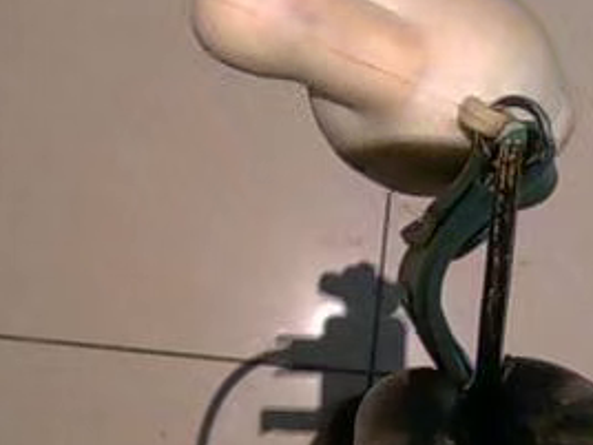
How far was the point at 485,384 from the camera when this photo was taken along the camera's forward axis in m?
0.091

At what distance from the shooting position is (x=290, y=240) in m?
0.625

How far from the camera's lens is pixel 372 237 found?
0.622 meters

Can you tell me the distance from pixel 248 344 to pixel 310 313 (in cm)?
4.7

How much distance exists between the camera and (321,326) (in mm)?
616

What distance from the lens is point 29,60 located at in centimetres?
64.1

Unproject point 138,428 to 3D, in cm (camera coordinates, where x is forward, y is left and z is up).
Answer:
(61.4, 10.7, -14.1)

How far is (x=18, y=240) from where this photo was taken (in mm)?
625

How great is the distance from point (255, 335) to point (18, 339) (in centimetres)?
15.8

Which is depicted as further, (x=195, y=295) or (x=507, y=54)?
(x=195, y=295)

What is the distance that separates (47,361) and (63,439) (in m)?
0.054

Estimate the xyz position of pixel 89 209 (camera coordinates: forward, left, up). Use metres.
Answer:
(0.633, 0.138, 0.007)

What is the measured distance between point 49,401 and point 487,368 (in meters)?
0.568

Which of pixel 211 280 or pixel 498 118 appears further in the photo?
pixel 211 280

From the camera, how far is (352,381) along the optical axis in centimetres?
60.8

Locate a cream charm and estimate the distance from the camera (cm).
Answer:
(366,56), 10.9 cm

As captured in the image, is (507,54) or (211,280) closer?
(507,54)

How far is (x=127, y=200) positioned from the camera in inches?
24.95
